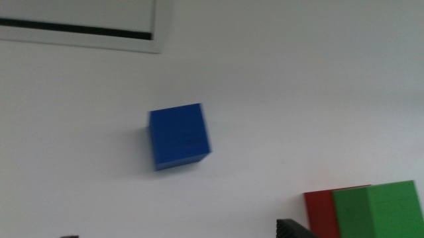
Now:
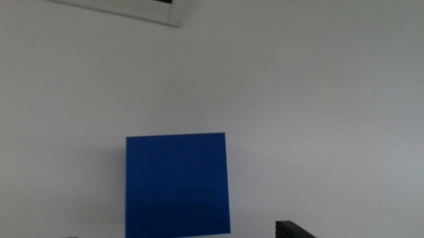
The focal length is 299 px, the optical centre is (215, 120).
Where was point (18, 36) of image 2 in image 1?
[69, 60]
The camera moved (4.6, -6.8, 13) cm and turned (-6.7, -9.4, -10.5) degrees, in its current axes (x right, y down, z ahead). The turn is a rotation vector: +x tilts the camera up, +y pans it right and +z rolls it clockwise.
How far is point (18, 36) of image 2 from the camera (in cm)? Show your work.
Same point in image 1: (69, 60)
Lens distortion: small
Corrected for the turn = (69, 60) rotated by (6.7, 9.4, 10.5) degrees = (137, 7)
Disparity in x = 137 - 18 = 119 px
Pixels from centre = 137 - 215 = -78 px
Depth = (focal length * move right - pixels from centre * move ahead) / disparity = (299 * 4.6 - (-78) * 13) / 119 = (1375.4 - (-1014)) / 119 = 2389.4 / 119 = 20.1 cm
